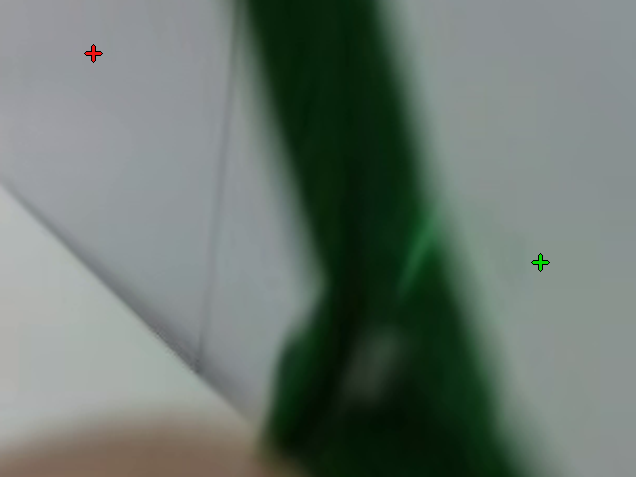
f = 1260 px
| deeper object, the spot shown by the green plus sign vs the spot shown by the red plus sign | the spot shown by the red plus sign |
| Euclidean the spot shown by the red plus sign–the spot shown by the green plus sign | 0.268 metres |
